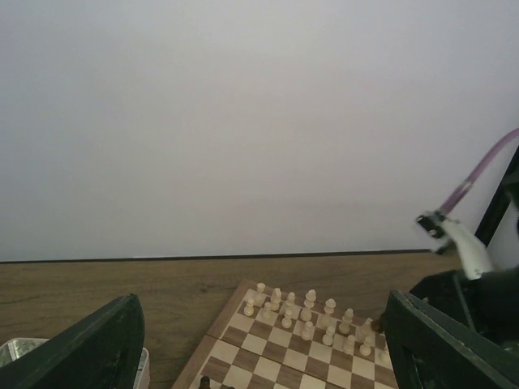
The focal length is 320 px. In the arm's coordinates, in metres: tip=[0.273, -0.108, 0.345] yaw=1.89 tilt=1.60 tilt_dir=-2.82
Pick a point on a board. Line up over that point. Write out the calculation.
Board: pixel (246, 352)
Going straight down, the gripper lands: below the image
Offset right in the image ~ 0.018 m
Offset up in the image ~ 0.246 m
Image right, in the arm's axes = (cos(yaw), sin(yaw)) = (cos(1.89), sin(1.89)) = (-0.314, 0.949)
Image up, in the arm's axes = (-sin(yaw), cos(yaw)) = (-0.949, -0.314)
Move = offset right * image right + offset up * image up = 0.018 * (-0.314, 0.949) + 0.246 * (-0.949, -0.314) = (-0.239, -0.060) m
Goal = tip + move = (0.273, -0.108) + (-0.239, -0.060) = (0.034, -0.168) m
Length of the move = sqrt((-0.239)**2 + (-0.060)**2) = 0.246 m
Lined up to begin with (within 0.02 m)? 0.246 >= 0.02, so no
